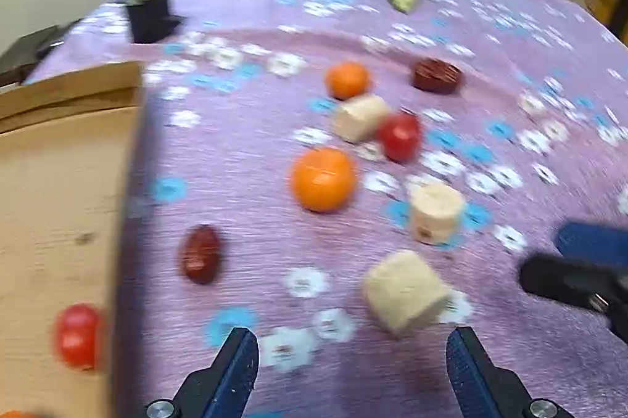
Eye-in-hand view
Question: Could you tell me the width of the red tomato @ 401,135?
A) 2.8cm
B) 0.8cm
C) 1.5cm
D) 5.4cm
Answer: A

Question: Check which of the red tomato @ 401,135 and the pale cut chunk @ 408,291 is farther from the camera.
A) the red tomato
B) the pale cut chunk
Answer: A

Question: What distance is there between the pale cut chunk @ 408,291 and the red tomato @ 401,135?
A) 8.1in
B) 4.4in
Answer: B

